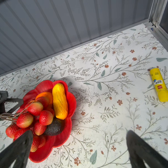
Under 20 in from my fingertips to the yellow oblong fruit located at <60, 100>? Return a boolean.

True

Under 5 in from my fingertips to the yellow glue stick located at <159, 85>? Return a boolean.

False

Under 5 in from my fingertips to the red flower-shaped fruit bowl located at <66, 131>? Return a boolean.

False

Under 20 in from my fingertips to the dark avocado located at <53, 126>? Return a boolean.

True

